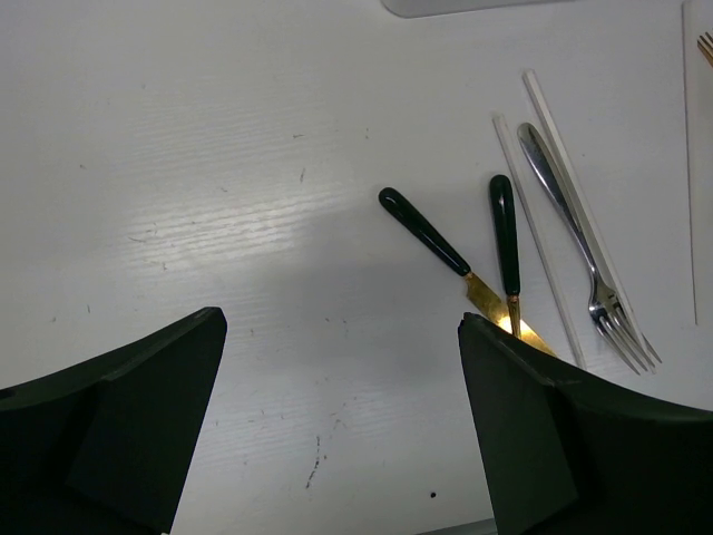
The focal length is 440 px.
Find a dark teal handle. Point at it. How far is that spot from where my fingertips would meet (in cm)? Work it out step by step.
Where the fingertips would meet: pixel (338, 320), depth ≈ 14.9 cm
Dark teal handle: pixel (392, 200), depth ≈ 29.0 cm
Forward = object depth − fingertip depth = 29.0 − 14.9 = 14.1 cm
Right of the fingertips ≈ 3.0 cm
Down from the fingertips ≈ -6.4 cm
Total distance = √(forward² + right² + down²) = √(14.1² + 3.0² + (-6.4)²) = 15.8 cm
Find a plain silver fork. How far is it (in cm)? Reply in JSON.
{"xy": [607, 314], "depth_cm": 31.8}
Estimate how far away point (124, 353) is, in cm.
10.1
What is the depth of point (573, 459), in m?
0.072
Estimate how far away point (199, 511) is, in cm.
30.6
